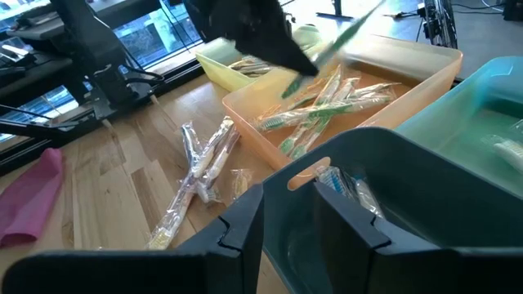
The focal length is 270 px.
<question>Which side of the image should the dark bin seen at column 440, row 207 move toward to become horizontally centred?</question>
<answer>left</answer>
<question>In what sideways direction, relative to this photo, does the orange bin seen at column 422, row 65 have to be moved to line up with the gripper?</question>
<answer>left</answer>
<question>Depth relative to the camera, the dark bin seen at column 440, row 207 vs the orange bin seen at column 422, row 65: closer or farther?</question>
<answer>closer</answer>
